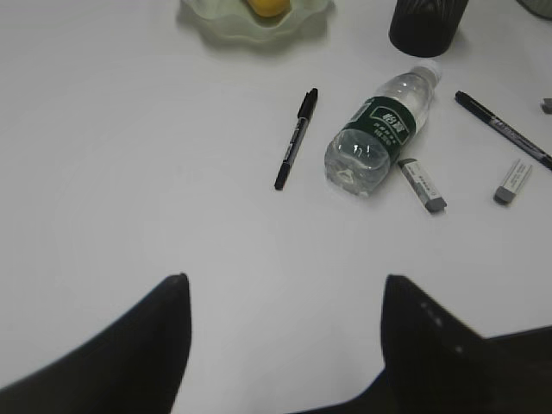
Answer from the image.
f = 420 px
What's the camera's distance to the spot at pixel (190,84)?
Answer: 48.9 cm.
Guess how far the spot at pixel (238,312) is from the lens.
Answer: 34.1 cm.
Can you see whether the spot at pixel (236,359) or the spot at pixel (128,193) is farther from the camera?
Answer: The spot at pixel (128,193).
Camera-to-spot at pixel (362,391) range?
Answer: 31.1 cm.
hey which is further back, the spot at pixel (545,158) or the spot at pixel (262,338)
Answer: The spot at pixel (545,158).
Distance, the spot at pixel (238,312) to the spot at pixel (128,193)?
Answer: 15.8 cm.
Can you estimate how far the spot at pixel (362,391) is from the spot at pixel (236,359)?
Answer: 9.5 cm.
